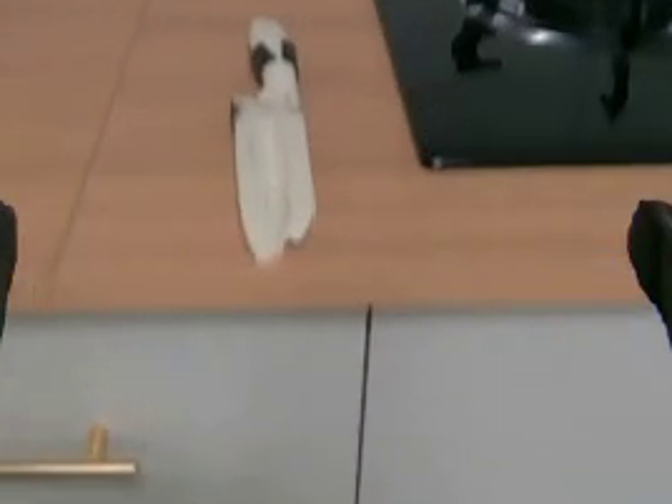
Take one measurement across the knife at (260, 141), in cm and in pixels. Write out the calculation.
Real size ≈ 4.2 cm
Edges: (233, 144), (306, 137)
Size in the image = √((306 - 233)² + (144 - 137)²) = 73 px
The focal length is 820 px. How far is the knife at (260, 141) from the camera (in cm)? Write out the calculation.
Distance from the camera = focal length × real size / size in the image = 820 × 4.2 / 73 = 47.2 cm
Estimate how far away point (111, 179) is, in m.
0.457
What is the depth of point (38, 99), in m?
0.534
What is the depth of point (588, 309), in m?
0.415
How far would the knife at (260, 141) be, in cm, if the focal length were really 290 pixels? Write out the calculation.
Distance from the camera = focal length × real size / size in the image = 290 × 4.2 / 73 = 16.7 cm
